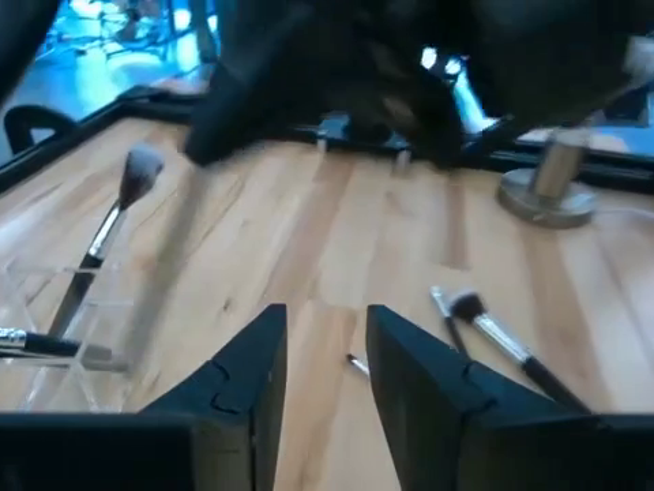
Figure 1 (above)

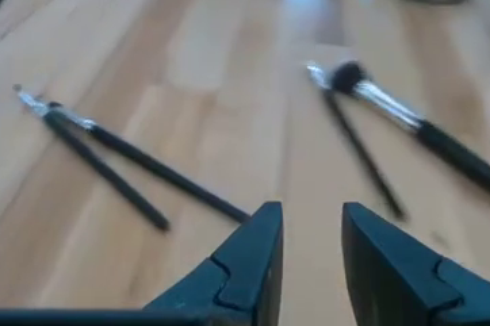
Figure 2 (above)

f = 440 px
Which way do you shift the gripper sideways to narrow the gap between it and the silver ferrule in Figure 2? Right.
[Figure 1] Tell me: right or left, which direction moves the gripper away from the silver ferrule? Left.
